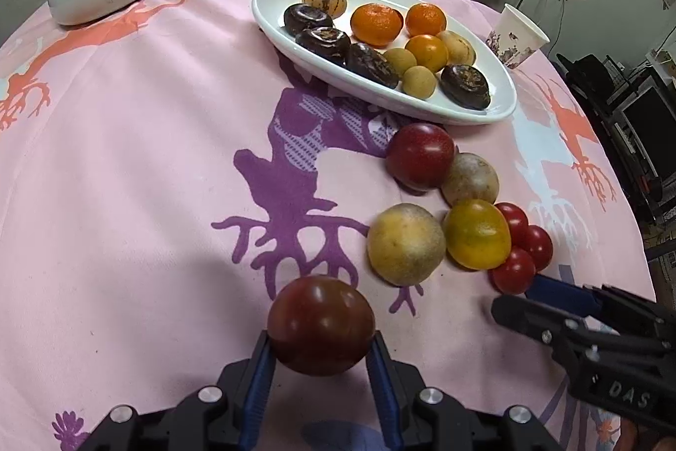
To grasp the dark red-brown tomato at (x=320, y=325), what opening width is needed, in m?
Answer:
Probably around 0.038m.
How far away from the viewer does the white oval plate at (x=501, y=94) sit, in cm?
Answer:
Looks like 22.2cm.
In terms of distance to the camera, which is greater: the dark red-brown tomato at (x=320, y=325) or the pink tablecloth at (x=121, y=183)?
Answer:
The more distant is the pink tablecloth.
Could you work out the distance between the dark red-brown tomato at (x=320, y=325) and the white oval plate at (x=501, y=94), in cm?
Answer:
About 28.1cm, straight-line.
